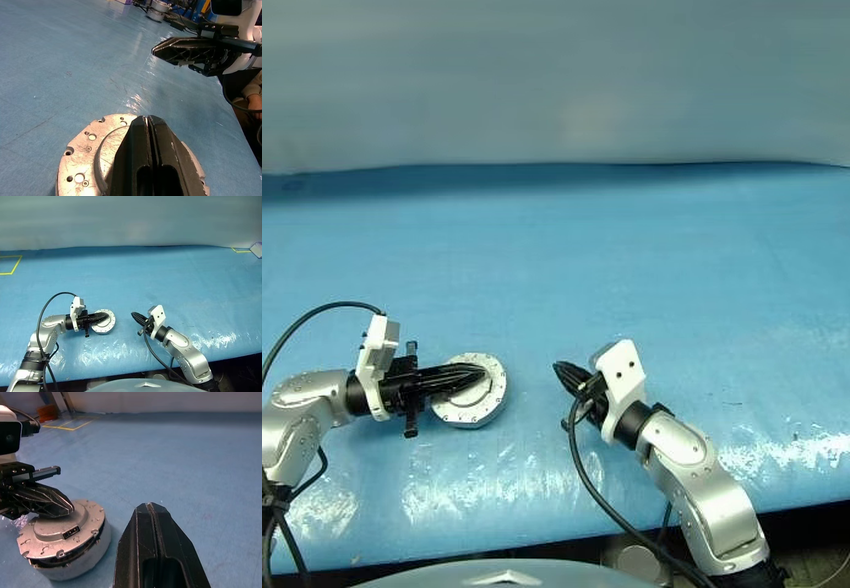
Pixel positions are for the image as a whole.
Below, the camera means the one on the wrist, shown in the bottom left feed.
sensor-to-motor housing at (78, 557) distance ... 15.2 centimeters
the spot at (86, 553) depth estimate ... 15.6 centimeters
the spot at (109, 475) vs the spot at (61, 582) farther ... the spot at (109, 475)
